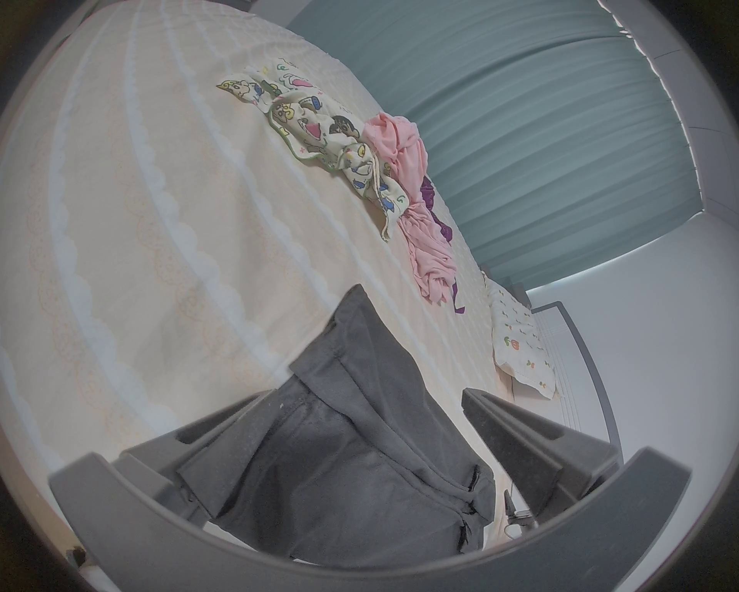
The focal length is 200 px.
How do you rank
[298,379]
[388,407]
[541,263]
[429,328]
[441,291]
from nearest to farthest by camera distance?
[298,379] < [388,407] < [429,328] < [441,291] < [541,263]

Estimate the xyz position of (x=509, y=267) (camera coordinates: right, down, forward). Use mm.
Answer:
(1123, -232, 1387)

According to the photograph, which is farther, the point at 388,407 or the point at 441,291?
the point at 441,291

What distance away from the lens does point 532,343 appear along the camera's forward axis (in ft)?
2.51

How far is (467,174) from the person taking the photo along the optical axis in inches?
46.11

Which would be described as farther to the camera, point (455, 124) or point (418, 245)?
point (455, 124)

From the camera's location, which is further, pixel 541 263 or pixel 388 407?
pixel 541 263

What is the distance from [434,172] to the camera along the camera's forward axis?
1.25m

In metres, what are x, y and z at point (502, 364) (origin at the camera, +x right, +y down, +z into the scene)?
(0.523, 0.267, 0.675)

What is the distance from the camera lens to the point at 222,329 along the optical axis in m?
0.11

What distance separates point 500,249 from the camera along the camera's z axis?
1346 mm

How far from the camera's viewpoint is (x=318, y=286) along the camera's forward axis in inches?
7.12

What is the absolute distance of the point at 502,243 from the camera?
4.324ft

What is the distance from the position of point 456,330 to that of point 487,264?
132.0cm

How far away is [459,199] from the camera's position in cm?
128.5

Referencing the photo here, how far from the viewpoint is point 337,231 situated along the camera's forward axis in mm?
226

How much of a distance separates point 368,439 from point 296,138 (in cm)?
35.5

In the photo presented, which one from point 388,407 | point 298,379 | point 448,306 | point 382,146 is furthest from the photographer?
point 448,306

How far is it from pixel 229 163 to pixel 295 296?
14.0cm

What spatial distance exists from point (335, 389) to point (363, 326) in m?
0.06

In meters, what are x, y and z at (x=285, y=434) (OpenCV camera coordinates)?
(-0.053, 0.087, 0.105)

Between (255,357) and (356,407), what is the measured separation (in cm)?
8.4

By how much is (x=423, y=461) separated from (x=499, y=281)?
5.580 ft
